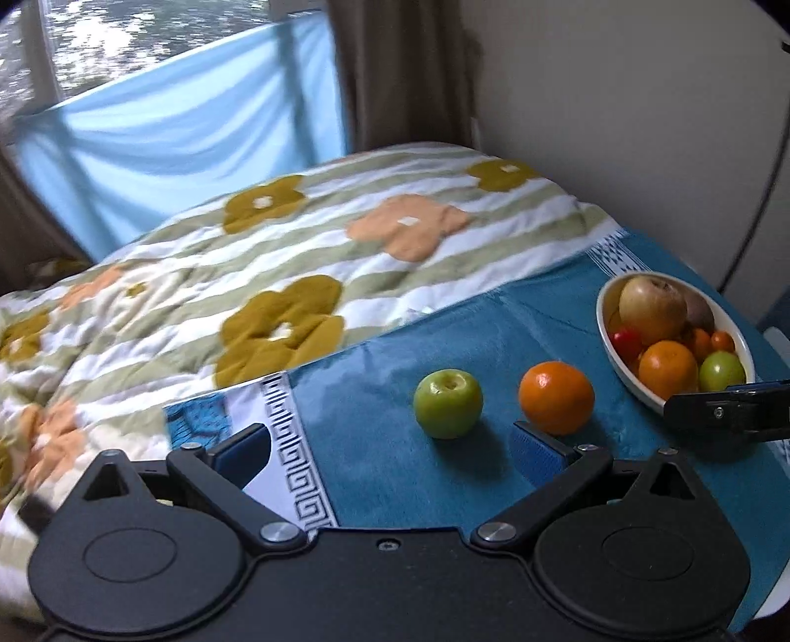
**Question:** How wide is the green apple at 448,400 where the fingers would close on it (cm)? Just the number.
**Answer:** 5.1

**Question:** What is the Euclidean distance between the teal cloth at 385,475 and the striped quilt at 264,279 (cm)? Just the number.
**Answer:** 59.9

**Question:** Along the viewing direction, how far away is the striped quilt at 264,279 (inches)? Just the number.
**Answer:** 29.5

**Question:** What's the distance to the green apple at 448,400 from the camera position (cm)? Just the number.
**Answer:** 25.3

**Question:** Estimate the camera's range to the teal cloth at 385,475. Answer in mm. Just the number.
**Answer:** 265

